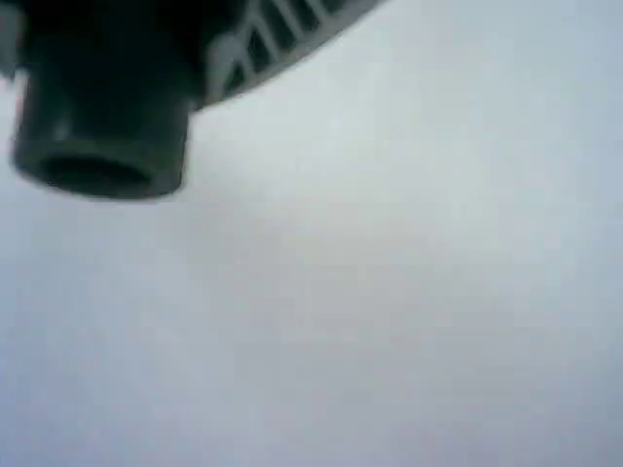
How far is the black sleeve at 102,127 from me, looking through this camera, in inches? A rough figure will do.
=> 2 inches
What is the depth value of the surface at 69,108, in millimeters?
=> 57 millimeters
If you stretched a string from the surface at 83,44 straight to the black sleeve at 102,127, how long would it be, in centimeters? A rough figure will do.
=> 1 centimeter
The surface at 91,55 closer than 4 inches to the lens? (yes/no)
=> Yes
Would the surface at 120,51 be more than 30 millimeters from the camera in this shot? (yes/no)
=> Yes
